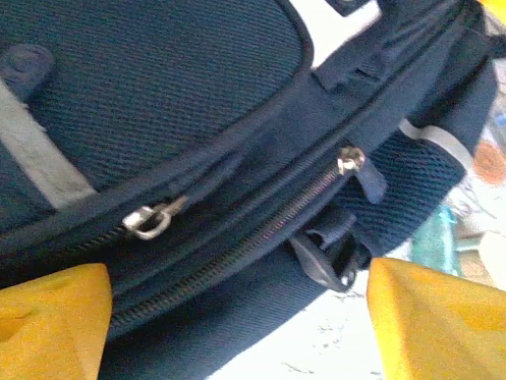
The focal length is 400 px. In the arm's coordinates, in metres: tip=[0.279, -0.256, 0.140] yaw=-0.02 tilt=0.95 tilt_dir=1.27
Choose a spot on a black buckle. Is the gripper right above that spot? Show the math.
Black buckle: at (325, 258)
Going straight down, the gripper lands at: (206, 290)
Offset right in the picture: about 0.056 m
Offset up in the picture: about 0.015 m
Picture right, in the arm's axes = (cos(yaw), sin(yaw)) = (cos(-0.02), sin(-0.02)) = (1.000, -0.020)
Picture up, in the arm's axes = (-sin(yaw), cos(yaw)) = (0.020, 1.000)
Move = offset right * picture right + offset up * picture up = 0.056 * (1.000, -0.020) + 0.015 * (0.020, 1.000) = (0.056, 0.014) m
Target = tip + move = (0.279, -0.256) + (0.056, 0.014) = (0.335, -0.242) m
Distance to move = sqrt(0.056^2 + 0.014^2) = 0.058 m
Lined up (within 0.02 m)? 0.058 >= 0.02, so no
